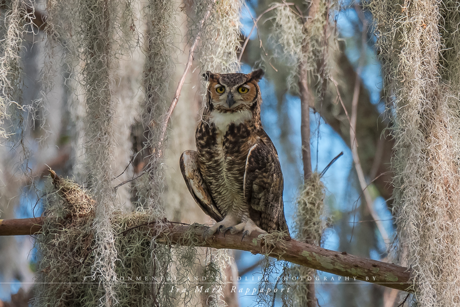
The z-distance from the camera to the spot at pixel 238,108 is 141 cm.
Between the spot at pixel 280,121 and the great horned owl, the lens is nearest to the great horned owl.
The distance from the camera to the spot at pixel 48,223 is 134 cm.
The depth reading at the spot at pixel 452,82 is 128 cm.
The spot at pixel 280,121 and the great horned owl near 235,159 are 66 cm apart.
